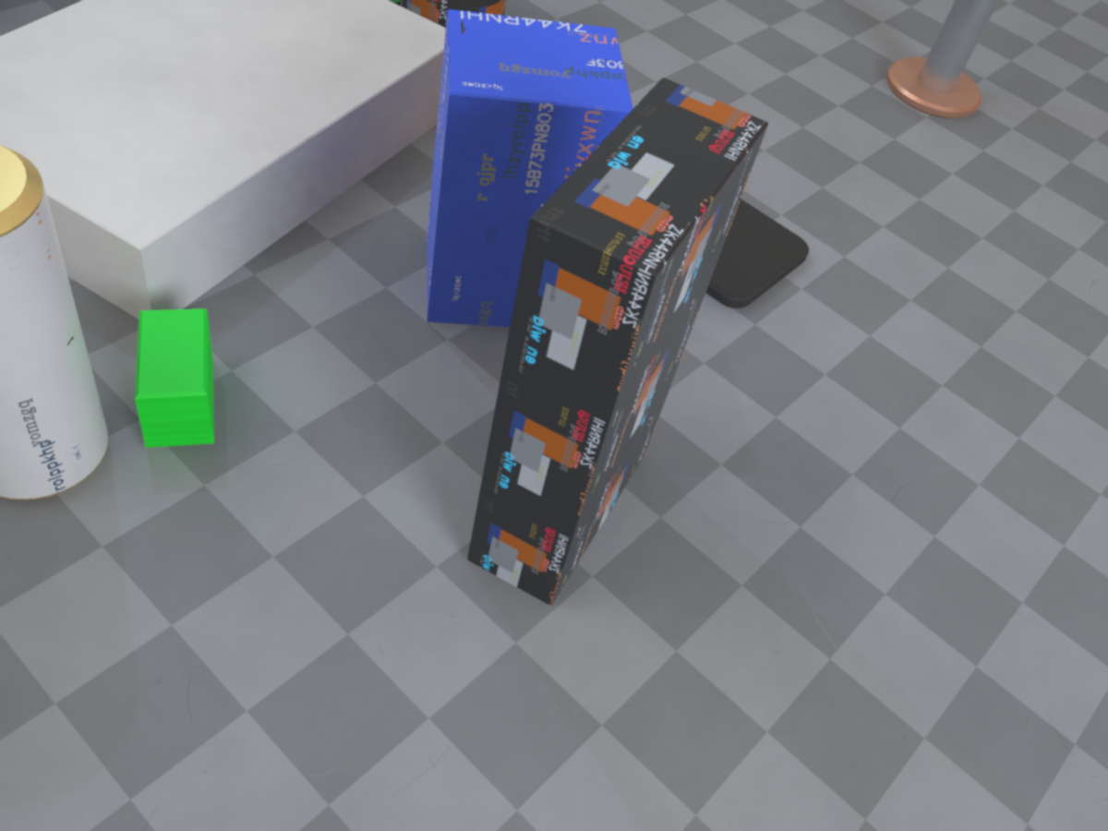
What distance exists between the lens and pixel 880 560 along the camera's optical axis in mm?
447

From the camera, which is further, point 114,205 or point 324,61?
point 324,61

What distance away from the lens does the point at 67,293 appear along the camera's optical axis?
1.155 feet

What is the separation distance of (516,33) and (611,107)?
2.39 inches

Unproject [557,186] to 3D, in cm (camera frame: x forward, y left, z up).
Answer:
(43.9, -0.1, 9.8)

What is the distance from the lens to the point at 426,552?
16.22 inches

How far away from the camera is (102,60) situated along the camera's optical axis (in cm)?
50.8

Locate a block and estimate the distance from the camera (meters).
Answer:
[174, 378], 0.406 meters

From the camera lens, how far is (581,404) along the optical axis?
0.320m

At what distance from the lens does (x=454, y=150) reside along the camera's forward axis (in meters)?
0.421

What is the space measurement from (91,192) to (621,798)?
0.333 meters

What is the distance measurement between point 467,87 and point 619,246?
161 mm

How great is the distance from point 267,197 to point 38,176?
0.553 ft

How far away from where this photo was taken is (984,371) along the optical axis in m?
0.539

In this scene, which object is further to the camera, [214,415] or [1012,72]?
[1012,72]

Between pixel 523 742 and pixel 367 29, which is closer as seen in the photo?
pixel 523 742

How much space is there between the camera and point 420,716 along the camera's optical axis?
367 millimetres

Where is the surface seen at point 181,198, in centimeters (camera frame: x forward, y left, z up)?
(45.2, 16.4, 9.6)
